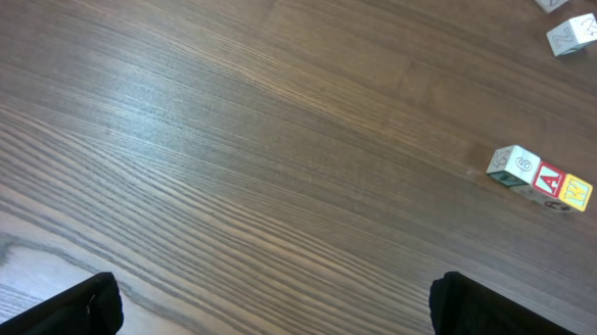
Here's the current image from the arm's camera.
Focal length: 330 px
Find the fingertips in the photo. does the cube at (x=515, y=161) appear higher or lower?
Higher.
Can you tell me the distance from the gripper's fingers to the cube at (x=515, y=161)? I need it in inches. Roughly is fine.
13 inches.
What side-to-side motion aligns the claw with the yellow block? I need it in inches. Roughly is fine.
Right 12 inches.
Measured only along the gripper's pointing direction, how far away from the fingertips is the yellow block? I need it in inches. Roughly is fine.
9 inches.
